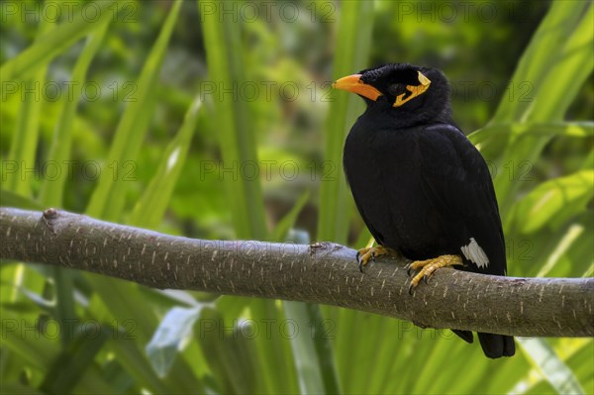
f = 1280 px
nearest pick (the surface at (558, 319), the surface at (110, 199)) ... The surface at (558, 319)
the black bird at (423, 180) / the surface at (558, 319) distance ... 24.3cm
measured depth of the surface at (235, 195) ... 118.0cm
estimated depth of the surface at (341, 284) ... 91.0cm
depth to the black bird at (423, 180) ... 102.0cm
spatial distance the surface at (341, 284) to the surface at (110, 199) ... 39.5cm
